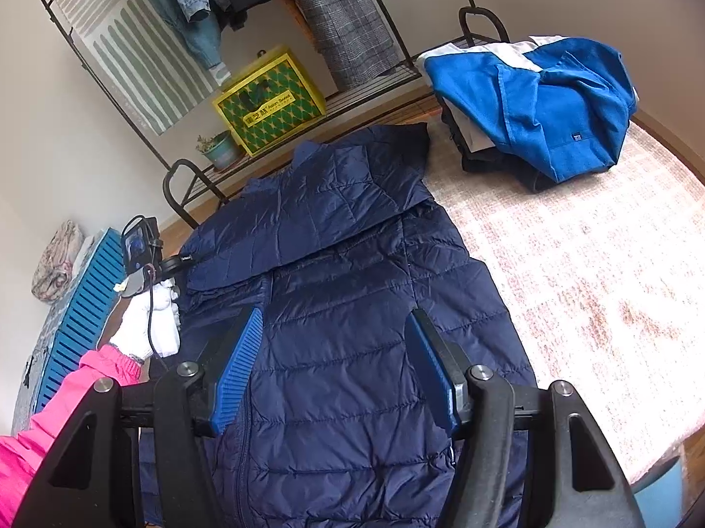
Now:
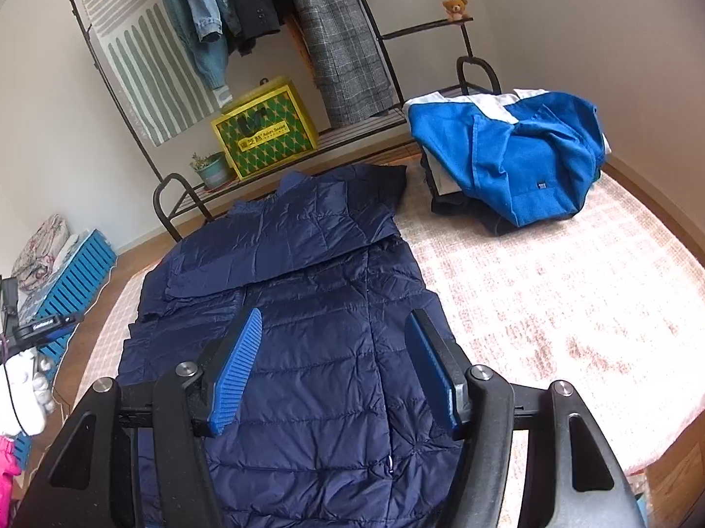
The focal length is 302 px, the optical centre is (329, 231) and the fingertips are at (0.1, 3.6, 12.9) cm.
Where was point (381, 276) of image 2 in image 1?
[421, 248]
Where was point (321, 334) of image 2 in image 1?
[364, 318]
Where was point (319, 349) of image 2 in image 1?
[364, 335]
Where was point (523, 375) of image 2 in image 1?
[579, 346]
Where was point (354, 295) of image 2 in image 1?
[395, 271]
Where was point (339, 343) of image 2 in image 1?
[385, 327]
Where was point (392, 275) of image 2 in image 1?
[433, 245]
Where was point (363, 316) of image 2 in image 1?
[407, 294]
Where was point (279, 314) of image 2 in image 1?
[314, 300]
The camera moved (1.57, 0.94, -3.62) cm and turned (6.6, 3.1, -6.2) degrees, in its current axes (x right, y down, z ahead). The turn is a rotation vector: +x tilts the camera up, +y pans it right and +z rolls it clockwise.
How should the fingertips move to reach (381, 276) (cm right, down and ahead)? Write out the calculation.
In image 1: (421, 248)
Lens distortion: too large to triangulate
Depth: about 34.0 cm
Right of the camera: about 6.0 cm
Down from the camera: about 5.3 cm
Offset = (right, down, depth) - fingertips = (6.0, 5.3, 34.0) - (0.1, 3.6, 12.9) = (5.9, 1.7, 21.1) cm
Is that point where the fingertips would close? no
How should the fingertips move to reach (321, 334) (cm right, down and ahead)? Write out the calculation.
In image 1: (364, 318)
Lens distortion: small
Without the rotation = (364, 318) rotated by (-6.6, -3.1, 6.2) degrees = (337, 359)
Parallax in y = 359 - 334 = 25 px
Pixels from centre = 359 - 231 = 128 px
Depth = (focal length * move down - pixels from centre * move ahead) / parallax = (302 * 0.94 - 128 * (-3.62)) / 25 = (283.88 - (-463.36)) / 25 = 747.24 / 25 = 29.9 cm
Right of the camera: about -0.8 cm
Down from the camera: about 10.7 cm
Offset = (right, down, depth) - fingertips = (-0.8, 10.7, 29.9) - (0.1, 3.6, 12.9) = (-0.9, 7.1, 17.0) cm
Is that point where the fingertips would close? no
